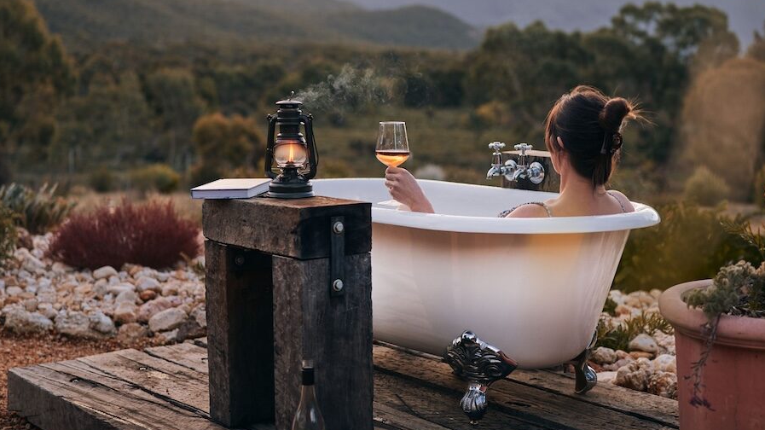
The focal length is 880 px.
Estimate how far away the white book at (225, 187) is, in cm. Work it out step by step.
Opposite edges: (191, 189), (269, 187)
Physical size ≈ 22.6 cm
Size in pixels = sqrt((269 - 191)^2 + (189 - 187)^2) = 78 px
Depth = focal length * physical size / size in pixels = 880 * 22.6 / 78 = 255.0 cm
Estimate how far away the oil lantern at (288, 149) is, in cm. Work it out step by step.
Opposite edges: (290, 99), (290, 199)
Physical size ≈ 29.2 cm
Size in pixels = 199 - 99 = 100 px
Depth = focal length * physical size / size in pixels = 880 * 29.2 / 100 = 257.0 cm
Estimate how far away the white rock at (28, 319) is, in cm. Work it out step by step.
Opposite edges: (3, 323), (53, 323)
Physical size ≈ 25.2 cm
Size in pixels = 53 - 3 = 50 px
Depth = focal length * physical size / size in pixels = 880 * 25.2 / 50 = 443.5 cm
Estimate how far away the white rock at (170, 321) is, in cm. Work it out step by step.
Opposite edges: (148, 327), (187, 313)
Physical size ≈ 21.1 cm
Size in pixels = sqrt((187 - 148)^2 + (327 - 313)^2) = 41 px
Depth = focal length * physical size / size in pixels = 880 * 21.1 / 41 = 452.9 cm
